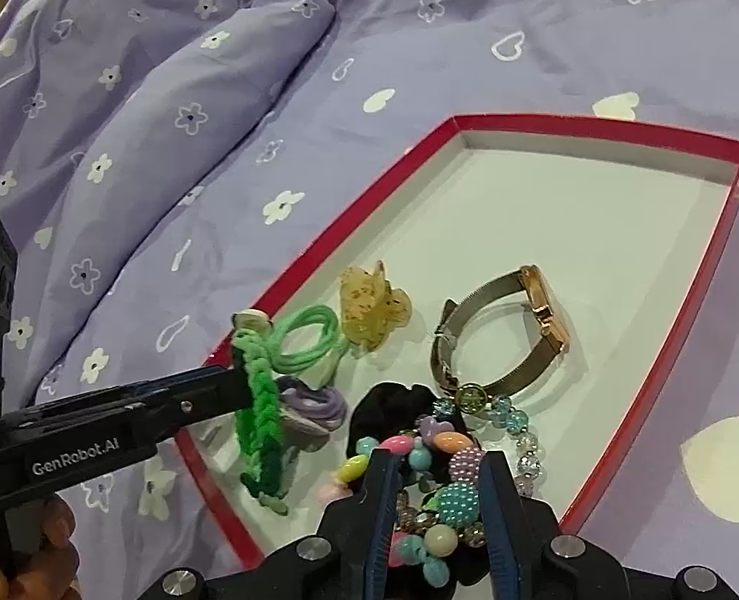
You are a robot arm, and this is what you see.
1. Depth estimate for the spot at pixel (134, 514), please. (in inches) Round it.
9 in
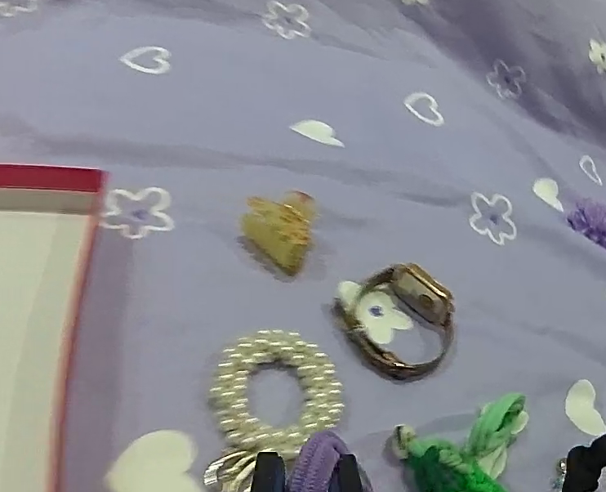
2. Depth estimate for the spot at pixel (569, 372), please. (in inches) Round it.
11 in
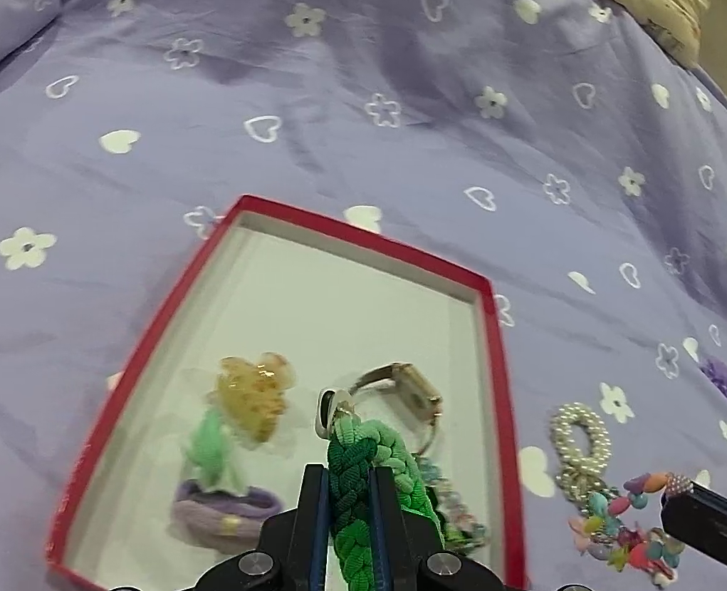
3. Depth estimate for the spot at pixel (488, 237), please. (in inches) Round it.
17 in
